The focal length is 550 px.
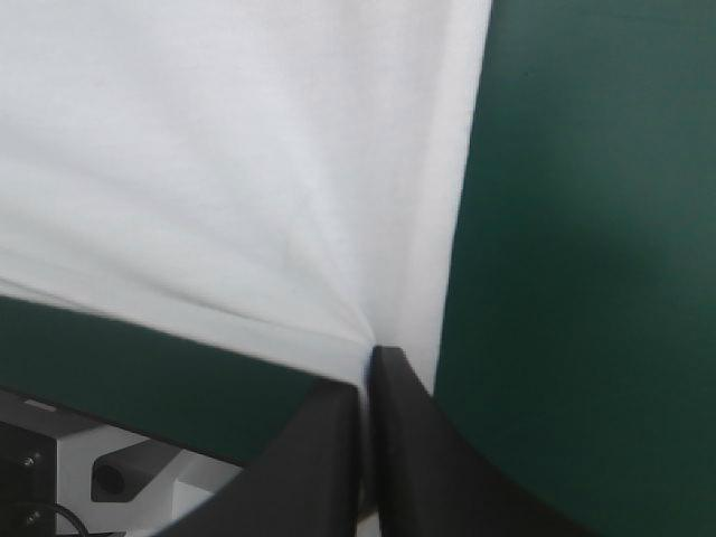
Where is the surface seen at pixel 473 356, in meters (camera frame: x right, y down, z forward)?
(0.035, 0.034, 0.166)

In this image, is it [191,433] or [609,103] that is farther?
[191,433]

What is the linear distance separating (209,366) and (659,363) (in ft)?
0.449

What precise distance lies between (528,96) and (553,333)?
0.067 metres

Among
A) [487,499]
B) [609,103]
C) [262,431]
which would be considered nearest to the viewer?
[487,499]

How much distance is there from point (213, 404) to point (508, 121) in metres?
0.132

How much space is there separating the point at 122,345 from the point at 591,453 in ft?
0.508

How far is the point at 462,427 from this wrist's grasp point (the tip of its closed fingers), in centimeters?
6.5

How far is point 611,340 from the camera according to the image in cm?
15.5

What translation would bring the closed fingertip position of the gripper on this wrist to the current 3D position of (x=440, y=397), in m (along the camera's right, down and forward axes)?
(0.024, 0.016, 0.049)

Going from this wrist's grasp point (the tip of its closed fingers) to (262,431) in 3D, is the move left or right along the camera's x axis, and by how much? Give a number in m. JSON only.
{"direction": "left", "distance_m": 0.033}

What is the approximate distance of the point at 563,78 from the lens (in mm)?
143

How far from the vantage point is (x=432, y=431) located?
84mm

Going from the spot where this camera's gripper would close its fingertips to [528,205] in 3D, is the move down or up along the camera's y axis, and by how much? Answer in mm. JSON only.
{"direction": "up", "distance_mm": 42}

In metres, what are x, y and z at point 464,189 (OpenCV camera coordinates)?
(0.030, -0.015, 0.155)

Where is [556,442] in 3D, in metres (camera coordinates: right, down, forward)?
(0.060, 0.060, 0.166)

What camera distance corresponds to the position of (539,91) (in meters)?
0.145

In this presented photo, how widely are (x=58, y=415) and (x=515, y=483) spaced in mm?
192

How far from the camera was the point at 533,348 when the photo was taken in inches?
6.35

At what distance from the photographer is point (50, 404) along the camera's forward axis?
0.207 m

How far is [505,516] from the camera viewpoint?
2.45 inches

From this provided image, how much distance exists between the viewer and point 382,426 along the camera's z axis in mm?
92

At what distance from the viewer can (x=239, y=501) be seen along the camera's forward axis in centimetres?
6.6

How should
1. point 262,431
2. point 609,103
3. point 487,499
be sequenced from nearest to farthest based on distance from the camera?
point 487,499 < point 609,103 < point 262,431

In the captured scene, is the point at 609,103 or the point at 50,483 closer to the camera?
the point at 609,103

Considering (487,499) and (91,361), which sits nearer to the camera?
(487,499)

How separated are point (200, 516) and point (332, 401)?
34mm
